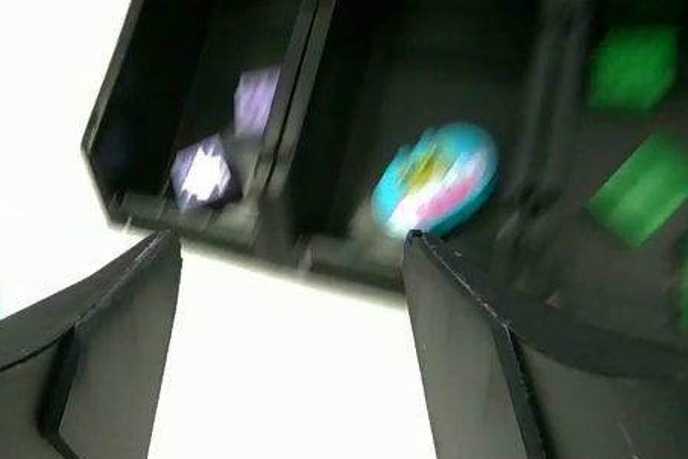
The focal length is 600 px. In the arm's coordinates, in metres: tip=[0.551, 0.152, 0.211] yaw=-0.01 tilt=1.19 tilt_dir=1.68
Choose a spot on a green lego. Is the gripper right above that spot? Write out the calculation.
Green lego: at (634, 64)
Going straight down, the gripper lands at: (407, 307)
Gap right in the picture ≈ 0.128 m
Gap up in the picture ≈ 0.116 m
Picture right, in the arm's axes = (cos(yaw), sin(yaw)) = (cos(-0.01), sin(-0.01)) = (1.000, -0.010)
Picture up, in the arm's axes = (-sin(yaw), cos(yaw)) = (0.010, 1.000)
Move = gap right × picture right + gap up × picture up = 0.128 × (1.000, -0.010) + 0.116 × (0.010, 1.000) = (0.129, 0.115) m
Target = tip + move = (0.551, 0.152) + (0.129, 0.115) = (0.680, 0.267) m
Distance to move = √(0.129² + 0.115²) = 0.173 m
Lined up (within 0.02 m)? 0.173 ≥ 0.02, so no
